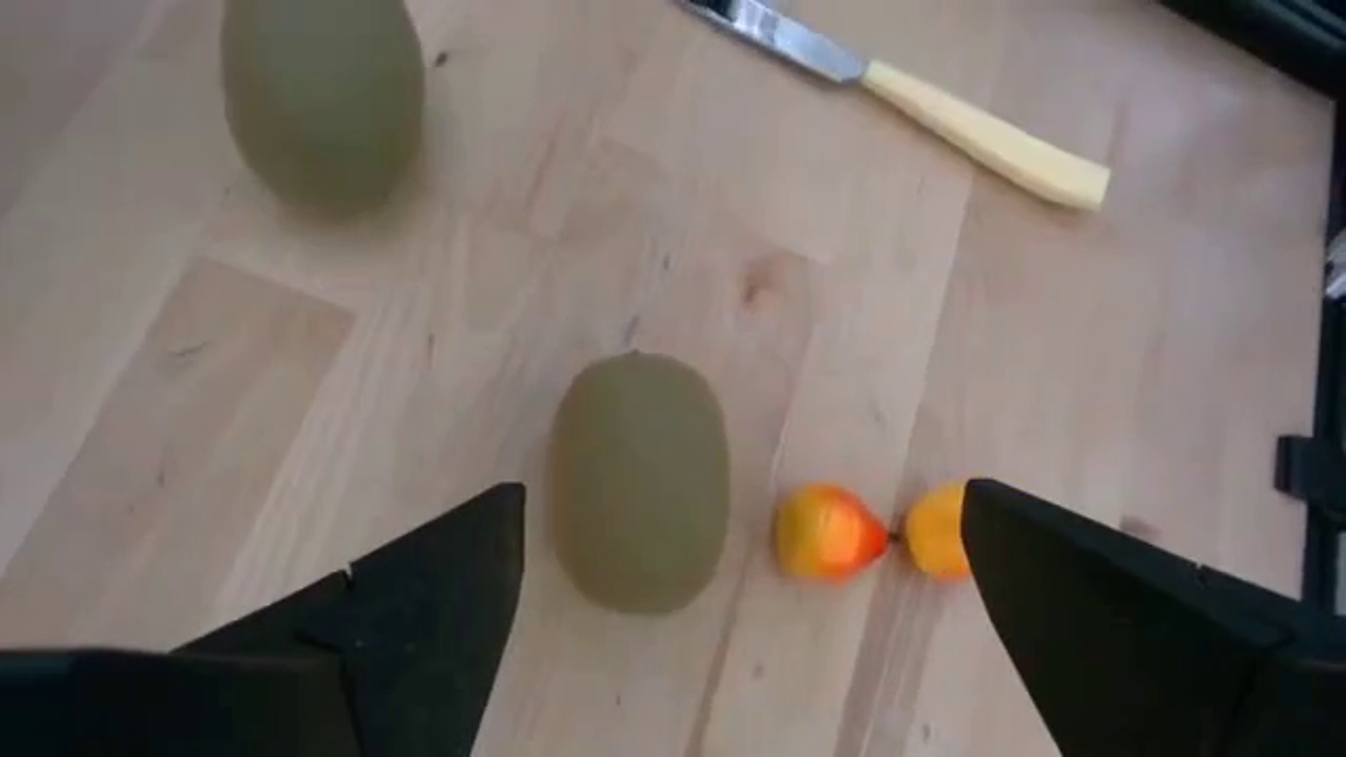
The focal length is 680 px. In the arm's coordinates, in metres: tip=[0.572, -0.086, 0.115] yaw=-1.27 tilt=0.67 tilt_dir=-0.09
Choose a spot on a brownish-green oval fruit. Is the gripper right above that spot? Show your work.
Brownish-green oval fruit: pixel (638, 434)
Where the gripper would land: (641, 528)
Offset right in the image ≈ -0.003 m
Offset up in the image ≈ 0.023 m
Image right, in the arm's axes = (cos(yaw), sin(yaw)) = (cos(-1.27), sin(-1.27)) = (0.296, -0.955)
Image up, in the arm's axes = (-sin(yaw), cos(yaw)) = (0.955, 0.296)
Move = offset right × image right + offset up × image up = -0.003 × (0.296, -0.955) + 0.023 × (0.955, 0.296) = (0.021, 0.010) m
New position = tip + move = (0.572, -0.086) + (0.021, 0.010) = (0.593, -0.076) m
Length of the move = √(0.021² + 0.010²) = 0.023 m
Lined up (within 0.02 m)? 0.023 ≥ 0.02, so no
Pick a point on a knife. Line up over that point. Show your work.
Knife: pixel (1063, 177)
Where the gripper would land: (641, 528)
Offset right in the image ≈ 0.172 m
Offset up in the image ≈ 0.140 m
Image right, in the arm's axes = (cos(yaw), sin(yaw)) = (cos(-1.27), sin(-1.27)) = (0.296, -0.955)
Image up, in the arm's axes = (-sin(yaw), cos(yaw)) = (0.955, 0.296)
Move = offset right × image right + offset up × image up = 0.172 × (0.296, -0.955) + 0.140 × (0.955, 0.296) = (0.185, -0.123) m
New position = tip + move = (0.572, -0.086) + (0.185, -0.123) = (0.757, -0.209) m
Length of the move = √(0.185² + (-0.123)²) = 0.222 m
Already lined up (within 0.02 m)? 0.222 ≥ 0.02, so no
